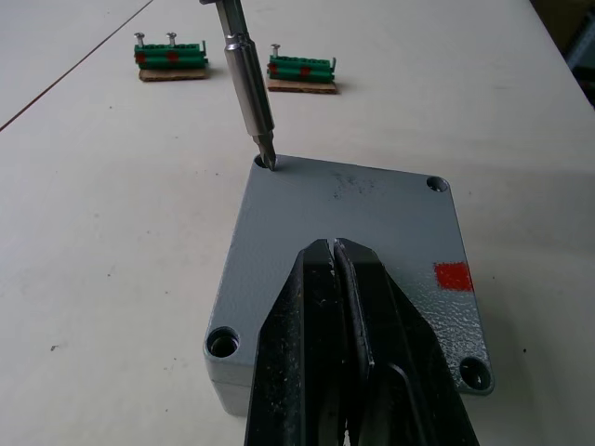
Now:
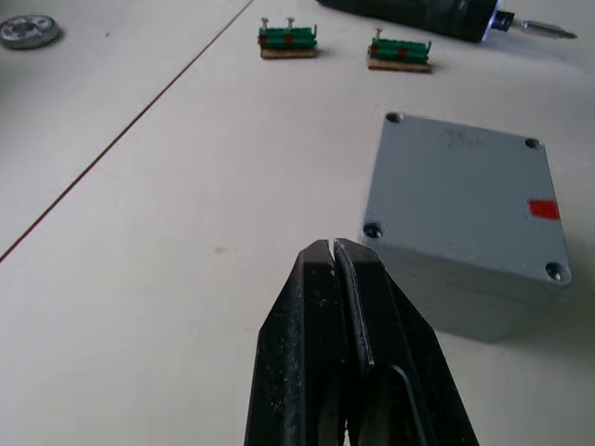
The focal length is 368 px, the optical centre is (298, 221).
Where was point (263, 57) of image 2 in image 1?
[143, 78]
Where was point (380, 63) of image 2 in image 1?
[281, 84]
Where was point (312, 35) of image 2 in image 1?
[201, 53]
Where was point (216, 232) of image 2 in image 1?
[52, 317]
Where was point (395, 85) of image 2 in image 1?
[298, 109]
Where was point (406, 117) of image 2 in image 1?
[284, 158]
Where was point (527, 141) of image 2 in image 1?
[429, 181]
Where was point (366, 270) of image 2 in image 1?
on the gripper
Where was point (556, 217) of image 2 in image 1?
[468, 288]
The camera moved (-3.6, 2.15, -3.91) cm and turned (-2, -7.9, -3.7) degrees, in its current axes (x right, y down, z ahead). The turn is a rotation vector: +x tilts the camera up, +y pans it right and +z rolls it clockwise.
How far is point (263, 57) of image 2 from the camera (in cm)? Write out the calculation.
In image 1: (143, 78)
Lens distortion: small
With the camera's turn undone = (143, 78) rotated by (2, 7.9, 3.7) degrees = (207, 62)
Disparity in x = 207 − 263 = -56 px
Pixels from centre = 207 − 298 = -91 px
Depth = (focal length × move right − pixels from centre × move ahead) ÷ disparity = (368 × (-3.6) − (-91) × (-3.91)) ÷ (-56) = (-1324.8 − 355.81) ÷ (-56) = -1680.61 ÷ (-56) = 30.0 cm
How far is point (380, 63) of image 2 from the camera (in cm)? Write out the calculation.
In image 1: (281, 84)
Lens distortion: small
With the camera's turn undone = (281, 84) rotated by (2, 7.9, 3.7) degrees = (341, 69)
Disparity in x = 341 − 380 = -39 px
Pixels from centre = 341 − 298 = 43 px
Depth = (focal length × move right − pixels from centre × move ahead) ÷ disparity = (368 × (-3.6) − 43 × (-3.91)) ÷ (-39) = (-1324.8 − (-168.13)) ÷ (-39) = -1156.67 ÷ (-39) = 29.7 cm
